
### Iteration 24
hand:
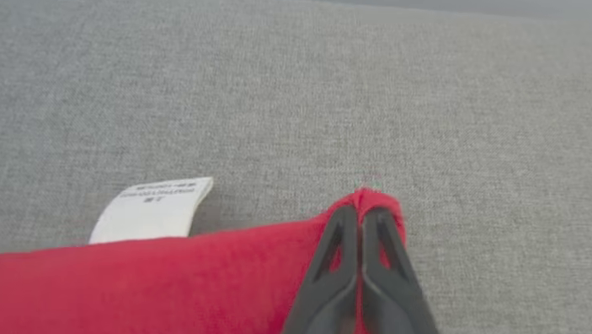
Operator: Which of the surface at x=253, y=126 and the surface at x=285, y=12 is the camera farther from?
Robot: surface at x=285, y=12
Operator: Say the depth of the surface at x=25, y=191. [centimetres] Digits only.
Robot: 14.9
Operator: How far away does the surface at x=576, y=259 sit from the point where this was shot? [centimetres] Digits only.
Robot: 12.7
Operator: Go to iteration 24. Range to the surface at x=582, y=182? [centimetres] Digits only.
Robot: 13.9
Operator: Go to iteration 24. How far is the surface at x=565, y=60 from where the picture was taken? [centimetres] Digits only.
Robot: 16.8

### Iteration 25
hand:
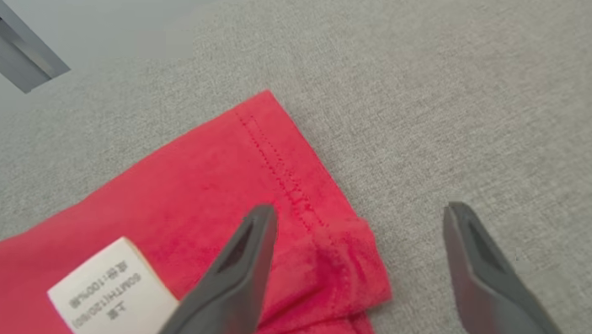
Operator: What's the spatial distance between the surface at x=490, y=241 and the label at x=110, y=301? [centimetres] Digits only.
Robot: 9.6

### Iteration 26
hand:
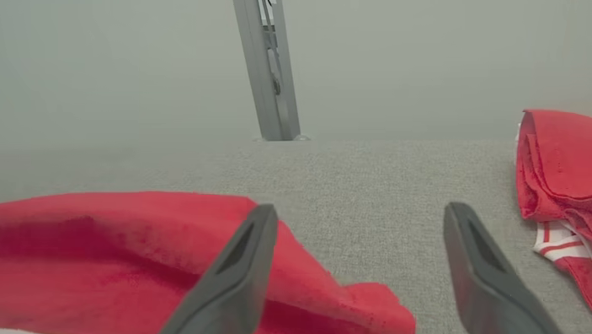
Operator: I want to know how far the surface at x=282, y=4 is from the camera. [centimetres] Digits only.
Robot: 66.1
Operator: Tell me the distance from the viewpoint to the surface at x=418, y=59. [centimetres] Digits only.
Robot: 63.9
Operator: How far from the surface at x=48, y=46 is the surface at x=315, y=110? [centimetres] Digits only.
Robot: 47.4
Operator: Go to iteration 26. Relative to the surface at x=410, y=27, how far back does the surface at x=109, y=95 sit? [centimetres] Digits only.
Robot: 18.0
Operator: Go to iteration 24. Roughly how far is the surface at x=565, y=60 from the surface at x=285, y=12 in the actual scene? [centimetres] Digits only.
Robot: 12.6
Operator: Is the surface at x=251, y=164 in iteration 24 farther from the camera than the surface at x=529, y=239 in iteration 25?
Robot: Yes
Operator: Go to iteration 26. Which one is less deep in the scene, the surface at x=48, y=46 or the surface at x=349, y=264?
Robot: surface at x=349, y=264
